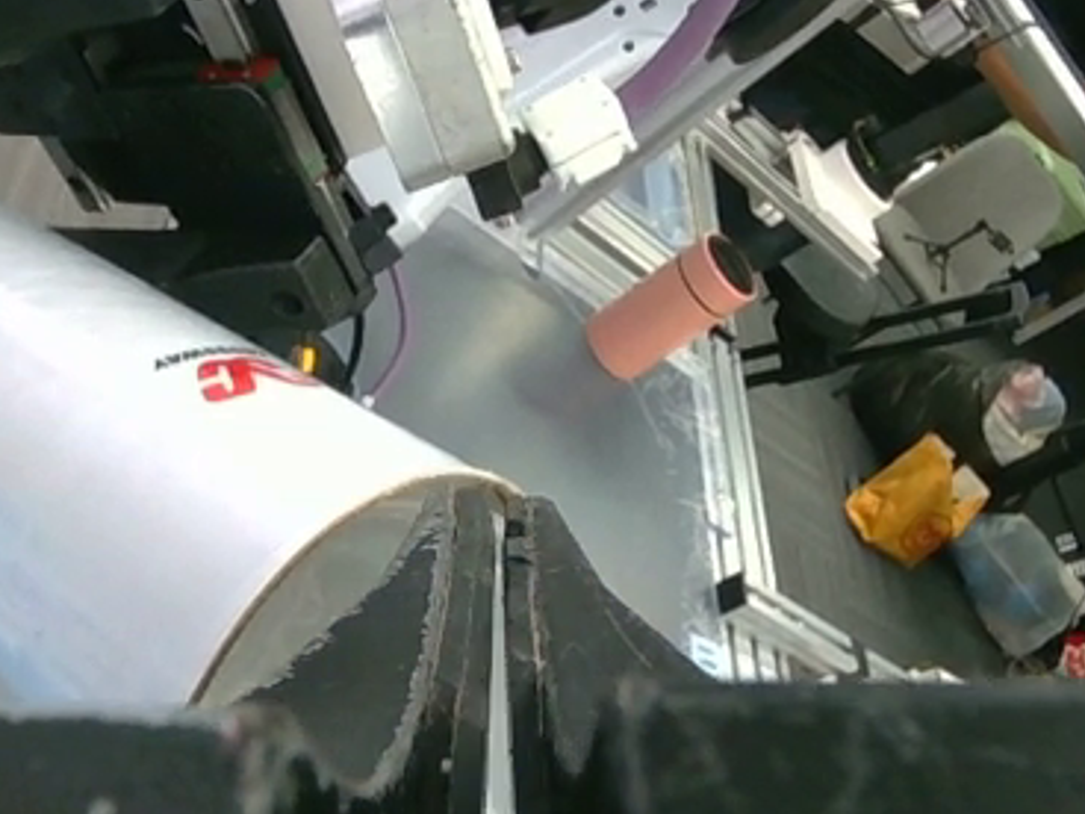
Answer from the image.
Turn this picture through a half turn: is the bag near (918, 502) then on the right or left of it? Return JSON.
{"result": "left"}
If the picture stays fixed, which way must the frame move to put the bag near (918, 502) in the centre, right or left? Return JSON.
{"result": "right"}
